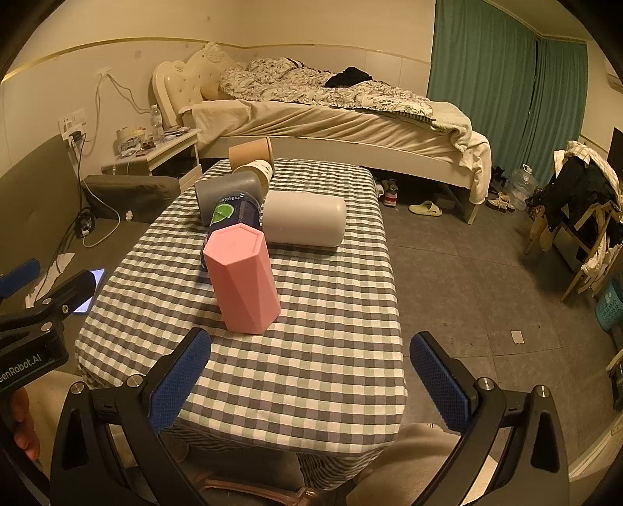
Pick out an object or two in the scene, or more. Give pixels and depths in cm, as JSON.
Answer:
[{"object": "white cup", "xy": [306, 224], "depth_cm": 29.1}, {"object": "checked worktop", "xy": [312, 350], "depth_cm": 22.1}, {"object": "pink cup", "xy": [243, 278], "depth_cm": 18.4}]

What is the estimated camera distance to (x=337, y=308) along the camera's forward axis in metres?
0.26

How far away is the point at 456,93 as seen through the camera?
187.7 cm

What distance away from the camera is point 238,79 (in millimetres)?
1234

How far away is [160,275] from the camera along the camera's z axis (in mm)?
276

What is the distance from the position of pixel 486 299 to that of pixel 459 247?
37.5cm

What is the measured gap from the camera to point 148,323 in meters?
0.22

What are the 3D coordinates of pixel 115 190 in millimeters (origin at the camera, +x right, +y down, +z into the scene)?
(-753, -274, 661)

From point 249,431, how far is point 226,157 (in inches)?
57.28

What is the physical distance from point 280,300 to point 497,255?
4.887ft

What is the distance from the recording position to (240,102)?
45.30 inches

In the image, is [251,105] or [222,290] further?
[251,105]

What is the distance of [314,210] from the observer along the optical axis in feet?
0.95

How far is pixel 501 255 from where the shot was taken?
1168mm

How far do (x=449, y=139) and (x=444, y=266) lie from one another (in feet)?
2.36

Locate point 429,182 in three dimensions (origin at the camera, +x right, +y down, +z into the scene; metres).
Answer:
(0.902, -0.601, 1.603)

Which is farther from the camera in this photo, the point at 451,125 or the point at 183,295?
the point at 451,125

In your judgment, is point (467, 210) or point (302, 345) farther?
point (467, 210)
